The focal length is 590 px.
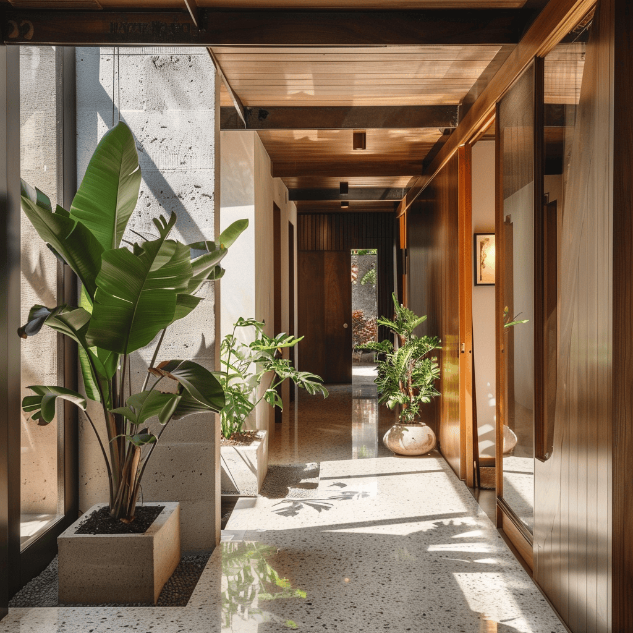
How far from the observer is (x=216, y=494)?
322 centimetres

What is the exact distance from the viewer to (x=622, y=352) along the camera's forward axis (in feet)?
5.89

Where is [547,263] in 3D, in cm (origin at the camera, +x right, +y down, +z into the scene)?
(97, -22, 247)

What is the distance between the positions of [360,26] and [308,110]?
1.68 metres

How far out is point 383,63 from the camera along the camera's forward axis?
3.54 m

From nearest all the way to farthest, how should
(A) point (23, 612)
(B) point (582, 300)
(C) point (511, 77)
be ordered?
(B) point (582, 300), (A) point (23, 612), (C) point (511, 77)

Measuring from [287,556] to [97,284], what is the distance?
5.51 feet

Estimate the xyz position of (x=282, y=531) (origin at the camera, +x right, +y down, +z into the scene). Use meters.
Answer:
(-0.19, 1.23, 3.37)

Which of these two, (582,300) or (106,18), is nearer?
(582,300)

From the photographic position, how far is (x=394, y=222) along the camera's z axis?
989 centimetres

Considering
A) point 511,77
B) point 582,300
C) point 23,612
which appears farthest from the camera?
point 511,77

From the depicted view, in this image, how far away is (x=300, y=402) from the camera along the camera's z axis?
852 cm

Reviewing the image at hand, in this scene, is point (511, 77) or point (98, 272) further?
point (511, 77)

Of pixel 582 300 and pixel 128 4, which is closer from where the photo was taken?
pixel 582 300

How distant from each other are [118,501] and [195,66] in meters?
2.30

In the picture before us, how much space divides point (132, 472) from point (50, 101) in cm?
193

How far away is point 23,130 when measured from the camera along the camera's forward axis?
2.79m

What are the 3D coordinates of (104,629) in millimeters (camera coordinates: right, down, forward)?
(-825, 1220, 2301)

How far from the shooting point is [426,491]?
4.12 metres

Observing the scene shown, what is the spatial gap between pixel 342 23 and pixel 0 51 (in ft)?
4.90

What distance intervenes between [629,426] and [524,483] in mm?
1186

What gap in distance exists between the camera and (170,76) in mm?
3240

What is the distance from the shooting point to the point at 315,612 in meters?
2.41
